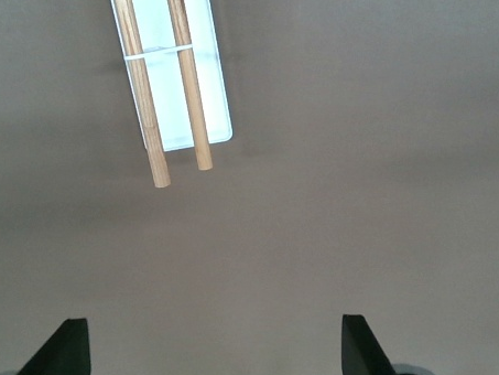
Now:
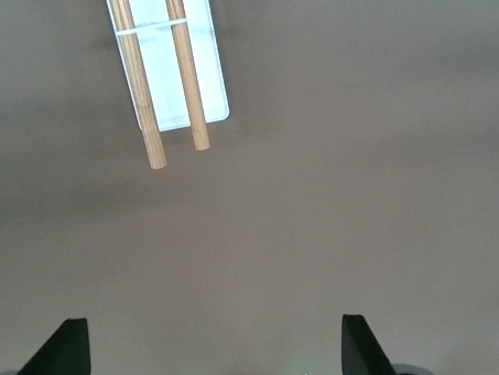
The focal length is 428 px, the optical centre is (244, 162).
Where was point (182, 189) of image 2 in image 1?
[185, 207]
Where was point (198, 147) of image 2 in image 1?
[201, 167]
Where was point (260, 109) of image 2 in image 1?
[262, 131]
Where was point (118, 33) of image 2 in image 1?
[127, 58]
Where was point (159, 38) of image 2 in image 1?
[165, 62]
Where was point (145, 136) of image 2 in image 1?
[150, 155]
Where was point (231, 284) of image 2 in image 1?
[232, 303]
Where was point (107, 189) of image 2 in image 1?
[112, 206]
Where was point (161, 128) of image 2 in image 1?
[165, 148]
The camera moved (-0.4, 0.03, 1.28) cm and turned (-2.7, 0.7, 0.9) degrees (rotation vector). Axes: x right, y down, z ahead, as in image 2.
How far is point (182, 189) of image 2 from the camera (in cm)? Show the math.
Match in image 1: (185, 207)
Lens distortion: small
Corrected for the turn = (185, 207) rotated by (2.7, -0.7, -0.9) degrees = (180, 188)
Disparity in x = 180 − 182 = -2 px, too small to triangulate
Estimated depth ≈ 53.1 cm
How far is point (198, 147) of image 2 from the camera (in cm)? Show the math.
Match in image 1: (201, 167)
Lens distortion: small
Corrected for the turn = (201, 167) rotated by (2.7, -0.7, -0.9) degrees = (196, 148)
Disparity in x = 196 − 198 = -2 px, too small to triangulate
Estimated depth ≈ 43.7 cm
